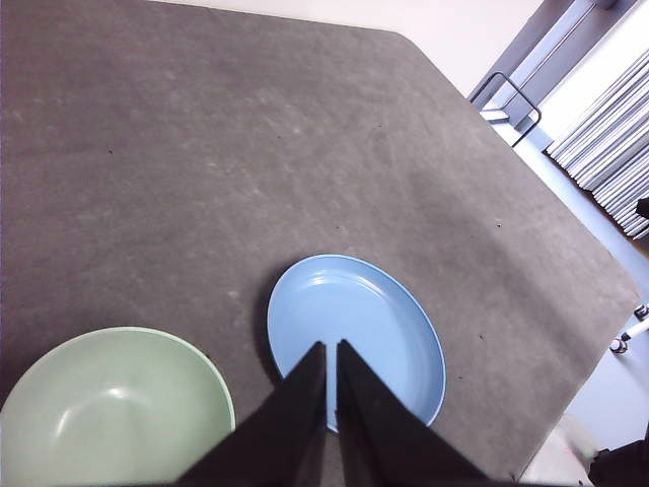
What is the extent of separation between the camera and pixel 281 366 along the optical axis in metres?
0.41

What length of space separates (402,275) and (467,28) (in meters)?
1.03

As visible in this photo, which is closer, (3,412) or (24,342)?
(3,412)

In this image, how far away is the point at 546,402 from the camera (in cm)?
56.3

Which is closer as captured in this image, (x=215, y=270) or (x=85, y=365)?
(x=85, y=365)

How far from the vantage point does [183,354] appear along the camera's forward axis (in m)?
0.35

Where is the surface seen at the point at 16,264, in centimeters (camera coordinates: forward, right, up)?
(36.5, -24.9, -1.6)

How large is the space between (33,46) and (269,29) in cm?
39.5

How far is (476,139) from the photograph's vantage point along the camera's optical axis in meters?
0.95

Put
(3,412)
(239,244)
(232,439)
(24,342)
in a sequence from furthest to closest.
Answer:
(239,244), (24,342), (3,412), (232,439)

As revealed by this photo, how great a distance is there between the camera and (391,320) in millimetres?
520

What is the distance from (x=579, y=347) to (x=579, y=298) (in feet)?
0.37

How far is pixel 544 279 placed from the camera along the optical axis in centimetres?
73.8

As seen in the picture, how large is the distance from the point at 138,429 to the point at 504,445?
0.37m

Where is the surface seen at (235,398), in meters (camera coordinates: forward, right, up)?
(0.386, -0.081, -0.129)

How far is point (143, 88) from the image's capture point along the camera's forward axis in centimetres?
55.9

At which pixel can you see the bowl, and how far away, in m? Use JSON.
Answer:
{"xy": [115, 409], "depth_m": 0.331}

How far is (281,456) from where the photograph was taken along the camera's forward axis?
2.87 inches
